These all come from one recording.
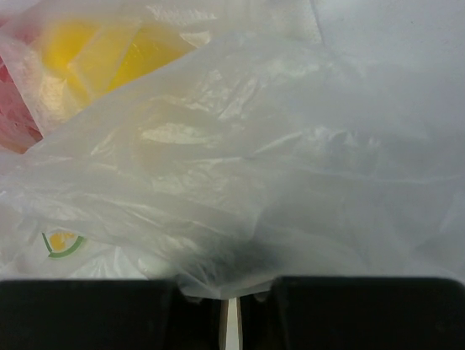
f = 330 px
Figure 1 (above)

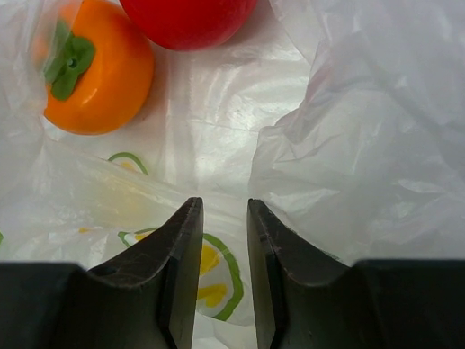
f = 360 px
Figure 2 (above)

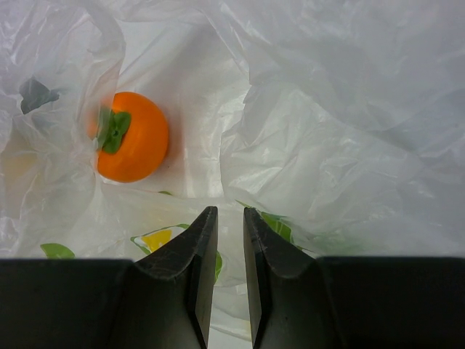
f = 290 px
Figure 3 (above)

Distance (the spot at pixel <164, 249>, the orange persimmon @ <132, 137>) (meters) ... 0.18
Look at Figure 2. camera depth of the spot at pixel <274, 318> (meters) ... 0.07
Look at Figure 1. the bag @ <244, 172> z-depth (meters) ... 0.17
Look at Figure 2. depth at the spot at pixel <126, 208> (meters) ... 0.25
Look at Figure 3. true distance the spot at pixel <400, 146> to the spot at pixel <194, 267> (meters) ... 0.16
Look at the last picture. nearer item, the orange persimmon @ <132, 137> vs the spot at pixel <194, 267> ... spot at pixel <194, 267>
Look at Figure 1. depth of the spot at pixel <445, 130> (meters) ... 0.14
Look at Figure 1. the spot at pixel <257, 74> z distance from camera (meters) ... 0.17
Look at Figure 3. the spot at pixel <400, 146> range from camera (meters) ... 0.18
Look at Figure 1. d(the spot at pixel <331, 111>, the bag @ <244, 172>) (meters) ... 0.05
